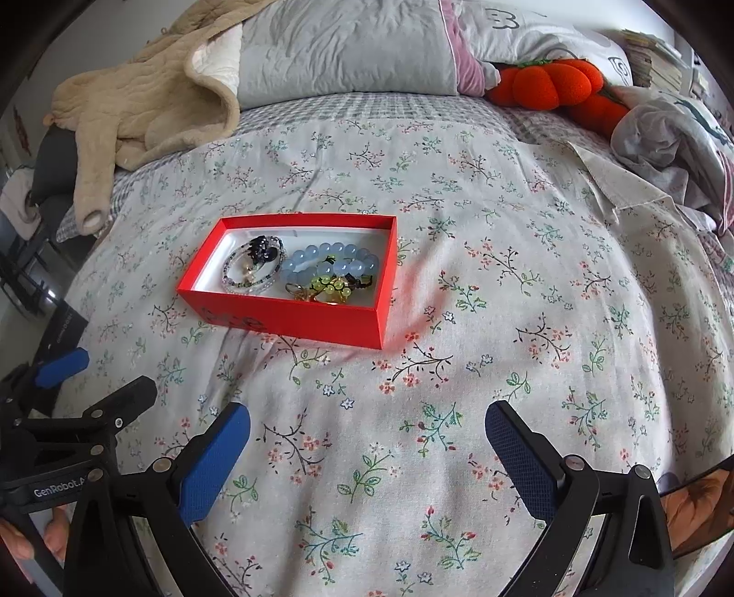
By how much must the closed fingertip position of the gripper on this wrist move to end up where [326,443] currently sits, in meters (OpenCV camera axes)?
(-0.030, 0.048, 0.055)

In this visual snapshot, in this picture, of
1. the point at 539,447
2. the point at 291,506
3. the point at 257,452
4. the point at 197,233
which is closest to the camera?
the point at 539,447

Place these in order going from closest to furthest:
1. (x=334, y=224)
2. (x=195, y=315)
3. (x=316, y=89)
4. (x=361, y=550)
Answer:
(x=361, y=550), (x=334, y=224), (x=195, y=315), (x=316, y=89)

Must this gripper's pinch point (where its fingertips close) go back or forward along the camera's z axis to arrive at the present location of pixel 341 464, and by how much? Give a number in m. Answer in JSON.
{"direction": "forward", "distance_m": 0.046}

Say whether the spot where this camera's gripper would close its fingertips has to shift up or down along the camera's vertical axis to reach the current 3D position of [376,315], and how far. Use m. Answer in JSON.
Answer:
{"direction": "up", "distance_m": 0.042}

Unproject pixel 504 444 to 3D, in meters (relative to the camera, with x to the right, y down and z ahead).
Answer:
(0.049, 0.043, 0.087)

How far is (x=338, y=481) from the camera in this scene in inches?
6.61

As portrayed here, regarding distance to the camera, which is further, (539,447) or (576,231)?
(576,231)

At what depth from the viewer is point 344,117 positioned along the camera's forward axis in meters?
0.412

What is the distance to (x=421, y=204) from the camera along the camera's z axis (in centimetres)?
30.3

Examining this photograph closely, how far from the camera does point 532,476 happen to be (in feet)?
0.214

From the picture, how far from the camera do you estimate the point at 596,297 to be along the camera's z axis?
0.217 metres

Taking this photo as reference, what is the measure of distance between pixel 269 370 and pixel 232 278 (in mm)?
92

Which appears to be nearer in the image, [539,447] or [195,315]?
[539,447]

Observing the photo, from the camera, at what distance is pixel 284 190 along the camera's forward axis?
377 mm

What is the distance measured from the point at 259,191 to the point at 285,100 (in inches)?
16.92

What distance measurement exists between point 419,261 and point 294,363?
147 millimetres

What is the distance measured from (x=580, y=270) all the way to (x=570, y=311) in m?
0.064

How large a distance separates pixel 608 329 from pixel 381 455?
232 millimetres

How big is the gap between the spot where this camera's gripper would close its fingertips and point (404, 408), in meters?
0.074

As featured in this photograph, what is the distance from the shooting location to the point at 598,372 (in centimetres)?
18.3

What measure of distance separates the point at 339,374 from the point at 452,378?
8.5cm

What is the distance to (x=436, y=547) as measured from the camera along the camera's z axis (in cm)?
13.8

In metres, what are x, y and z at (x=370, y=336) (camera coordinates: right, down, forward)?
(0.001, 0.009, 0.203)

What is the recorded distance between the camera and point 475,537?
0.451 feet

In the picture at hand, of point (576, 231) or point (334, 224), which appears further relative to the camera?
point (576, 231)

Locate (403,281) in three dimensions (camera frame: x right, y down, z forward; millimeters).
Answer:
(31, -38, 253)
